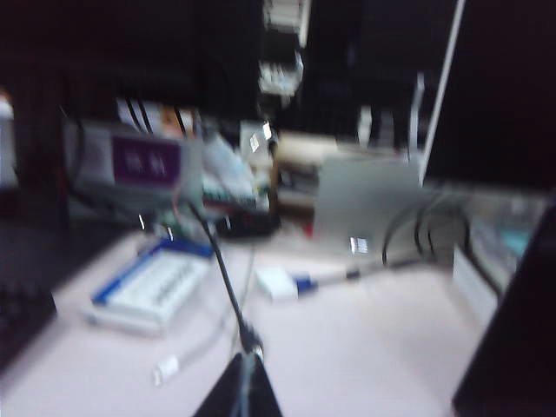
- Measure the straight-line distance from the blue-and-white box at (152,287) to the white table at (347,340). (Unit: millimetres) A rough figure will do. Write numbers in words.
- two hundred forty-five millimetres
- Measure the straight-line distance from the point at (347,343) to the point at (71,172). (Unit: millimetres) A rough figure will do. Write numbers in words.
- five hundred fourteen millimetres
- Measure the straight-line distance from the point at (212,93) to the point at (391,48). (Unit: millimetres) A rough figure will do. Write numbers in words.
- three hundred thirty-seven millimetres
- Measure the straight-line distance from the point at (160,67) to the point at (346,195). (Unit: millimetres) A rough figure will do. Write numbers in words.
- three hundred fifty-two millimetres
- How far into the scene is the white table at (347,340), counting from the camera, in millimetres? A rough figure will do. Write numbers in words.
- four hundred seventy millimetres
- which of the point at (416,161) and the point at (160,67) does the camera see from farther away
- the point at (416,161)
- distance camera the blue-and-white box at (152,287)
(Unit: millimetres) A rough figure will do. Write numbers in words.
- four hundred eighty-four millimetres
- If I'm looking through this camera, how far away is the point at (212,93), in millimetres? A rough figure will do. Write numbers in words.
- seven hundred three millimetres
